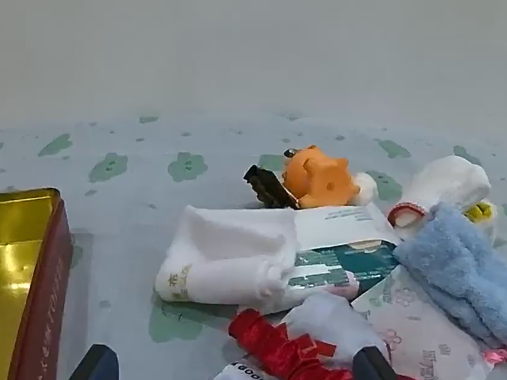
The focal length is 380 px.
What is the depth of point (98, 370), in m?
0.095
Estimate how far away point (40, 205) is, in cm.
26.0
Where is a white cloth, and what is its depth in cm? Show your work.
Location: (225, 255)
Edges: (167, 253), (295, 257)
Apparent size = √((295 − 167)² + (257 − 253)²) = 128 px
Real size ≈ 8.0 cm
Distance = focal length × real size / apparent size = 380 × 8.0 / 128 = 23.8 cm
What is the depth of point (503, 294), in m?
0.197
